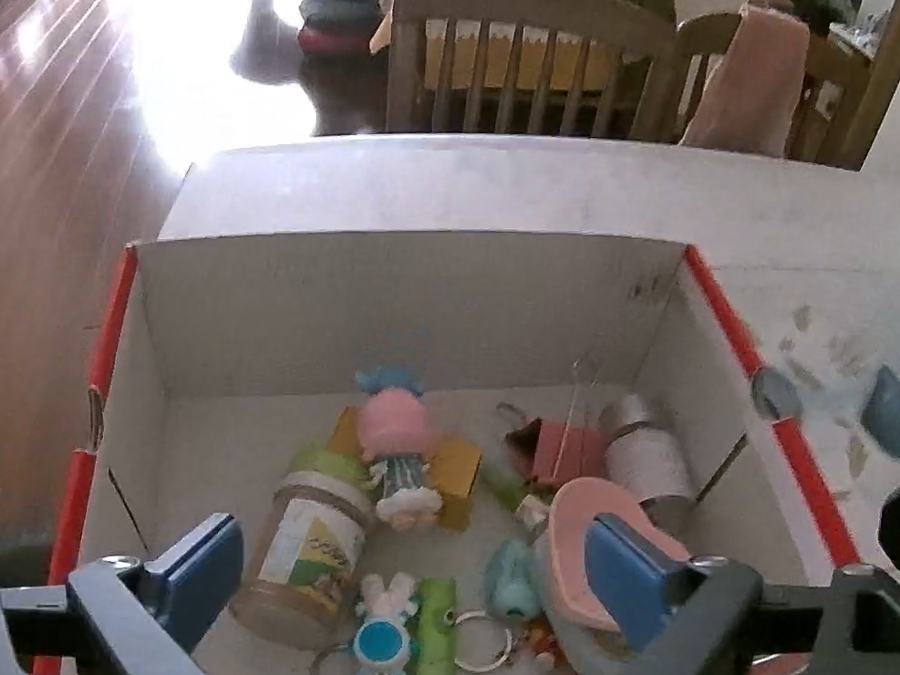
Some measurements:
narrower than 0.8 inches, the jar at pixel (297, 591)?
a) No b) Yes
a
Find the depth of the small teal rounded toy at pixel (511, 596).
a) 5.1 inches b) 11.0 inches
b
